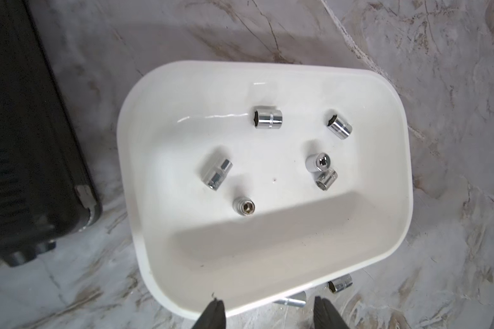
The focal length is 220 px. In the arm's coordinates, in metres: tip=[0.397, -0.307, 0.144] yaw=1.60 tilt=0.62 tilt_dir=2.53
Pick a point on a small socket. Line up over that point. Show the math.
Small socket: at (243, 204)
Where the gripper would land: (220, 246)
Gap right in the picture ≈ 0.015 m
Gap up in the picture ≈ 0.040 m
Picture right, in the arm's axes = (cos(yaw), sin(yaw)) = (cos(1.60), sin(1.60)) = (-0.029, 1.000)
Picture up, in the arm's axes = (-sin(yaw), cos(yaw)) = (-1.000, -0.029)
Move = gap right × picture right + gap up × picture up = 0.015 × (-0.029, 1.000) + 0.040 × (-1.000, -0.029) = (-0.040, 0.014) m
New position = tip + move = (0.397, -0.307) + (-0.040, 0.014) = (0.357, -0.293) m
Distance to move = √((-0.040)² + 0.014²) = 0.042 m
Already lined up (within 0.02 m)? 0.042 ≥ 0.02, so no
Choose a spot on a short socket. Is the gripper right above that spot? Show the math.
Short socket: at (318, 161)
Where the gripper would land: (220, 246)
Gap right in the picture ≈ 0.097 m
Gap up in the picture ≈ 0.079 m
Picture right, in the arm's axes = (cos(yaw), sin(yaw)) = (cos(1.60), sin(1.60)) = (-0.029, 1.000)
Picture up, in the arm's axes = (-sin(yaw), cos(yaw)) = (-1.000, -0.029)
Move = gap right × picture right + gap up × picture up = 0.097 × (-0.029, 1.000) + 0.079 × (-1.000, -0.029) = (-0.082, 0.095) m
New position = tip + move = (0.397, -0.307) + (-0.082, 0.095) = (0.315, -0.212) m
Distance to move = √((-0.082)² + 0.095²) = 0.125 m
Lined up (within 0.02 m)? 0.125 ≥ 0.02, so no
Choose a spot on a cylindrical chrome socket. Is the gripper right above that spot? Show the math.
Cylindrical chrome socket: at (266, 118)
Where the gripper would land: (220, 246)
Gap right in the picture ≈ 0.041 m
Gap up in the picture ≈ 0.117 m
Picture right, in the arm's axes = (cos(yaw), sin(yaw)) = (cos(1.60), sin(1.60)) = (-0.029, 1.000)
Picture up, in the arm's axes = (-sin(yaw), cos(yaw)) = (-1.000, -0.029)
Move = gap right × picture right + gap up × picture up = 0.041 × (-0.029, 1.000) + 0.117 × (-1.000, -0.029) = (-0.118, 0.038) m
New position = tip + move = (0.397, -0.307) + (-0.118, 0.038) = (0.279, -0.269) m
Distance to move = √((-0.118)² + 0.038²) = 0.124 m
Lined up (within 0.02 m)? 0.124 ≥ 0.02, so no
